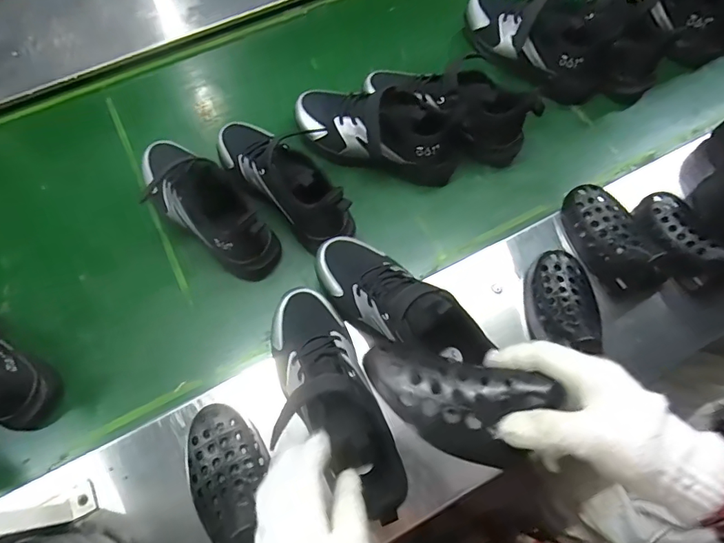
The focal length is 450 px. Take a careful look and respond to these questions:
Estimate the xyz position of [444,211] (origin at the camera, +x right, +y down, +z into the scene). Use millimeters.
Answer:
(129, -94, 721)

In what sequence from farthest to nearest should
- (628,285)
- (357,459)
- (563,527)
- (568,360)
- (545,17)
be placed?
(563,527), (545,17), (628,285), (357,459), (568,360)

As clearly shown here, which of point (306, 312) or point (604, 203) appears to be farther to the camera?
point (604, 203)

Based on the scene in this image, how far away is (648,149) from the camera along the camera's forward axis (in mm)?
723

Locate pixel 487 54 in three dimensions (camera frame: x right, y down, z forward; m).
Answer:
(0.210, -0.366, 0.777)

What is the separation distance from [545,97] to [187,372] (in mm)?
697

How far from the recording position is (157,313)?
0.60m

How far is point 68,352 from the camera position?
562mm

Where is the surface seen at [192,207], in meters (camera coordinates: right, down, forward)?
(-0.213, -0.080, 0.554)

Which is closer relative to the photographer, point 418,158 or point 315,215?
point 315,215

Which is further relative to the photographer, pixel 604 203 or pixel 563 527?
pixel 563 527

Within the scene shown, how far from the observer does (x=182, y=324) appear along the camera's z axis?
60.3 cm

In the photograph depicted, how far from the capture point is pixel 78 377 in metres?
0.56

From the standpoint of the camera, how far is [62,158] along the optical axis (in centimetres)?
67.7

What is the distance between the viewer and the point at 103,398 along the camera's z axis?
21.90 inches

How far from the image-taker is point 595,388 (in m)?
0.32

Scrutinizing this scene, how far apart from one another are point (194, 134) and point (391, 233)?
1.210 feet

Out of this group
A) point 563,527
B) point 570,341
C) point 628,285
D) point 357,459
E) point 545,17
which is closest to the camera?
point 357,459

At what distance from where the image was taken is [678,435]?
0.30 metres

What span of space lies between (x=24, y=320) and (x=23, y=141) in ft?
1.01

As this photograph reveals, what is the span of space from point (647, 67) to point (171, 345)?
84.7cm

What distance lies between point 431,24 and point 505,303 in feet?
1.79

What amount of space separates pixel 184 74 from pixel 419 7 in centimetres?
44.8
